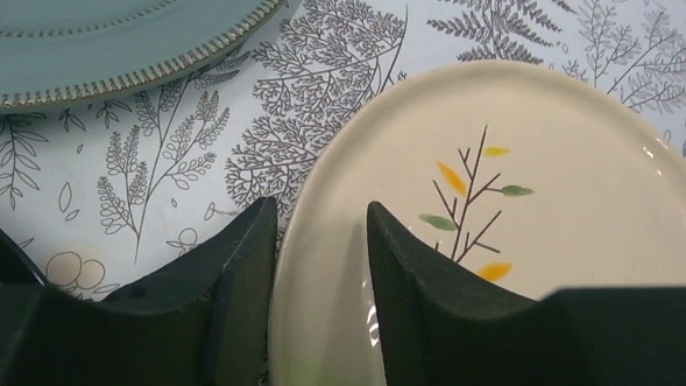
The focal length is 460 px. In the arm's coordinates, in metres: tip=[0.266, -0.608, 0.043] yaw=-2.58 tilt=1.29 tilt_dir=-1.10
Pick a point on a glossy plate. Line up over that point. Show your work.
Glossy plate: at (579, 197)
Where the gripper would land: (314, 213)
Offset right in the picture ≈ 0.114 m
Offset up in the picture ≈ 0.017 m
Picture right, in the arm's axes = (cos(yaw), sin(yaw)) = (cos(-2.58), sin(-2.58)) = (-0.846, -0.533)
Picture up, in the arm's axes = (-sin(yaw), cos(yaw)) = (0.533, -0.846)
Move = offset right * picture right + offset up * picture up = 0.114 * (-0.846, -0.533) + 0.017 * (0.533, -0.846) = (-0.087, -0.075) m
Goal = tip + move = (0.266, -0.608) + (-0.087, -0.075) = (0.179, -0.683) m
Length of the move = sqrt((-0.087)^2 + (-0.075)^2) = 0.115 m
Lined up already (within 0.02 m)? 0.115 >= 0.02, so no
